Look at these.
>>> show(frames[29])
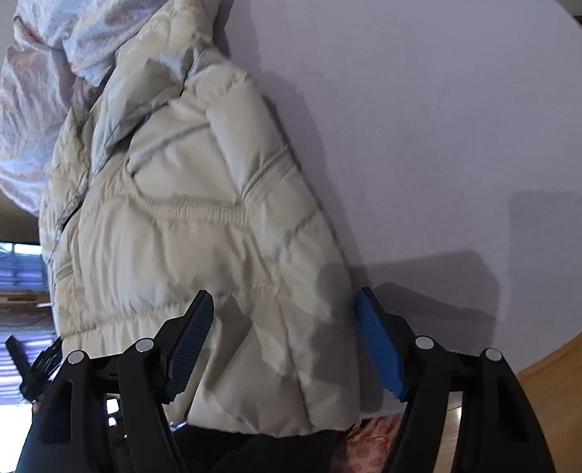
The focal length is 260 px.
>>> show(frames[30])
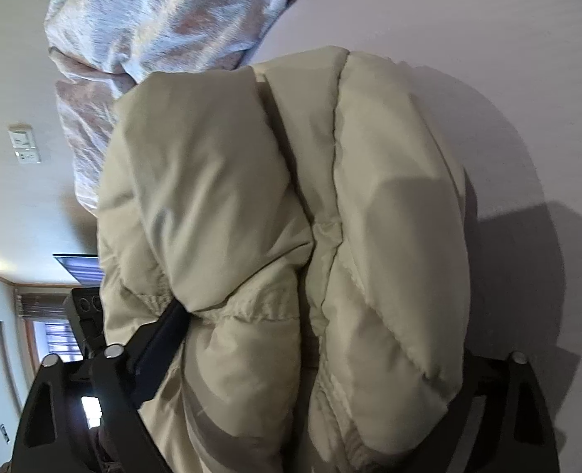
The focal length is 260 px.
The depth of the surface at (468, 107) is eighty-five millimetres.
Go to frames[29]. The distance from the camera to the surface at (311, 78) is one hundred fifty-nine millimetres.
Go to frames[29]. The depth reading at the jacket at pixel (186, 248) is one hundred forty-eight millimetres.
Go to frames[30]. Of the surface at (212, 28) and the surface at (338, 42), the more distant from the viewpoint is the surface at (212, 28).
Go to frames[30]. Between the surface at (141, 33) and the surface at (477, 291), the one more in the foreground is the surface at (477, 291).
